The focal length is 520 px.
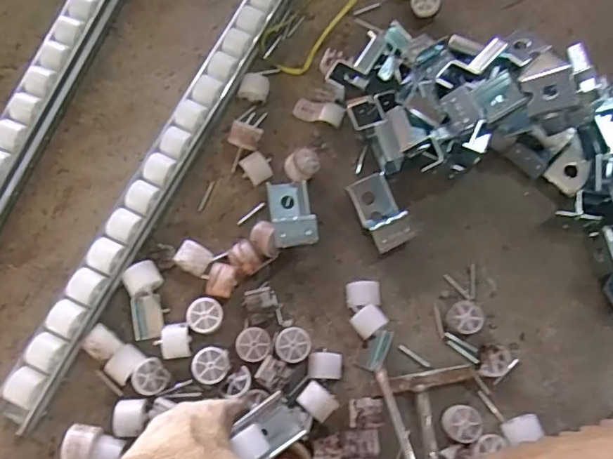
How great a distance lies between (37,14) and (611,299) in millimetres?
760

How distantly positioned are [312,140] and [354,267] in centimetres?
16.2

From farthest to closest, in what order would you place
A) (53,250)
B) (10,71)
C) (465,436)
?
(10,71) → (53,250) → (465,436)

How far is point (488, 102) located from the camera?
580mm

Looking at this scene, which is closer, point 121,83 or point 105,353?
point 105,353

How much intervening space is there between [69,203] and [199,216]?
0.148 metres

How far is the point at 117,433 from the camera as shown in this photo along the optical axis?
0.496 m

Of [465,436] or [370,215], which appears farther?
[370,215]

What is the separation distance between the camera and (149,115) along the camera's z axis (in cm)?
62.2

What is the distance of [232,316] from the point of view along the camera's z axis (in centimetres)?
55.3

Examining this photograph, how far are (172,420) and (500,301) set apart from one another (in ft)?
1.188

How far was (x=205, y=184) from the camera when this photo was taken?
598 millimetres

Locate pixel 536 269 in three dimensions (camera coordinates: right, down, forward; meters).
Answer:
(0.257, 0.045, 0.582)

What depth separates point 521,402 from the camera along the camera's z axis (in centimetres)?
53.5

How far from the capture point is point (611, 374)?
0.547m

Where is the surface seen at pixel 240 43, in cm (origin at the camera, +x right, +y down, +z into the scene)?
(-7.8, -21.8, 60.8)

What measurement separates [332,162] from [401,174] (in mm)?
82

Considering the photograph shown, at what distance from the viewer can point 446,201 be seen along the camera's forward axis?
1.961ft

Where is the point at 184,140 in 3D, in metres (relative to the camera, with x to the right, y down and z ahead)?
(-0.134, -0.099, 0.571)

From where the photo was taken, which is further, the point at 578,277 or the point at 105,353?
the point at 578,277

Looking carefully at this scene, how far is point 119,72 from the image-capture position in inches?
24.87

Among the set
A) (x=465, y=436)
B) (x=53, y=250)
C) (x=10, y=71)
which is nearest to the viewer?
(x=465, y=436)

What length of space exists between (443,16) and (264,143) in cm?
28.7
